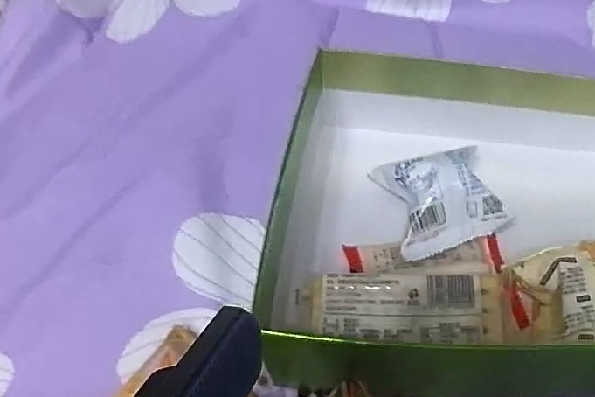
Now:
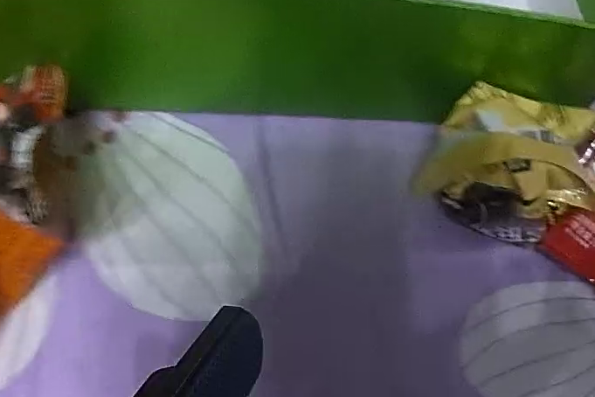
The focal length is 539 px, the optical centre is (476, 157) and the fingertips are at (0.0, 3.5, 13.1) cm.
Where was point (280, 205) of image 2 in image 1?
out of view
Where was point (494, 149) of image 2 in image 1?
out of view
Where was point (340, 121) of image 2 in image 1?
out of view
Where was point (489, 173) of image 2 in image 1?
out of view
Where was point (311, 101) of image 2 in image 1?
[547, 391]
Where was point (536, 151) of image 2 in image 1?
out of view
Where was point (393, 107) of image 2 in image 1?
out of view
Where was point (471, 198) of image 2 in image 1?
out of view
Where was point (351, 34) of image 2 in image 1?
[582, 363]
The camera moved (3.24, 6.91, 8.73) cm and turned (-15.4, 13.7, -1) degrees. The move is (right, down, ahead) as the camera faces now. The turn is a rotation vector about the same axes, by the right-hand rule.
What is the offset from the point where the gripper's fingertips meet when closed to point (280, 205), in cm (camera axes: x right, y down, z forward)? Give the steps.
In image 1: out of view, so can't triangulate
Estimated depth ≈ 18.4 cm
Right of the camera ≈ -7.0 cm
Down from the camera ≈ 1.7 cm
From the fingertips = (right, down, depth) − fingertips = (-7.0, 1.7, 18.4) − (0.0, 3.5, 13.1) = (-7.0, -1.8, 5.3) cm
Would closing now pinch that exact spot? no
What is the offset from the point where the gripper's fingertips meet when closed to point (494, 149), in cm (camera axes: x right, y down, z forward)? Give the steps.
In image 1: out of view, so can't triangulate
Estimated depth ≈ 17.6 cm
Right of the camera = (x − centre x) × depth / focal length = (494 − 476) × 17.6 / 539 = 0.6 cm
Down from the camera = (y − centre y) × depth / focal length = (149 − 157) × 17.6 / 539 = -0.3 cm
From the fingertips = (right, down, depth) − fingertips = (0.6, -0.3, 17.6) − (0.0, 3.5, 13.1) = (0.6, -3.8, 4.5) cm
Would closing now pinch that exact spot? no
